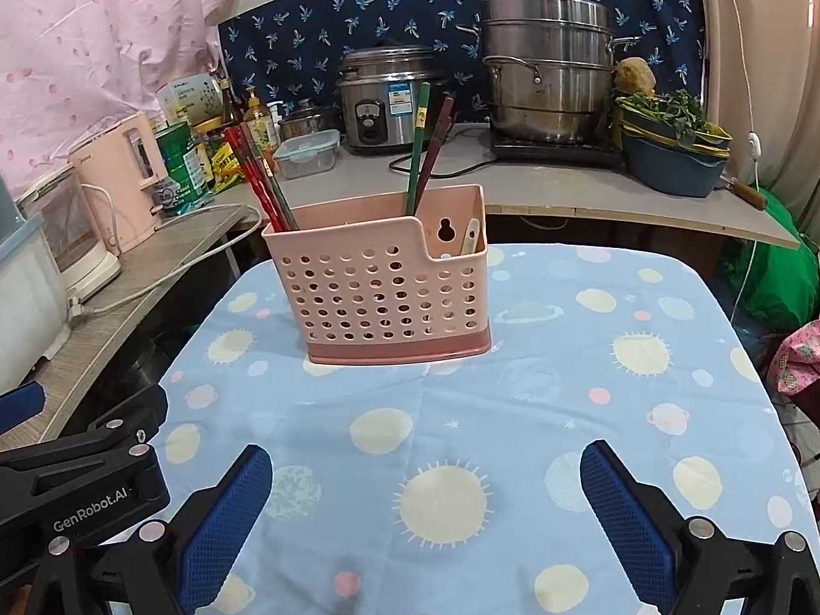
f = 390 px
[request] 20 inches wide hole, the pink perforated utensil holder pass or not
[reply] Yes.
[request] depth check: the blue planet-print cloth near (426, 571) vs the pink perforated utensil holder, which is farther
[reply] The pink perforated utensil holder.
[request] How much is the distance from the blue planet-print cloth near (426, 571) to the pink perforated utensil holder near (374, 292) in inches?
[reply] Approx. 8.7 inches.
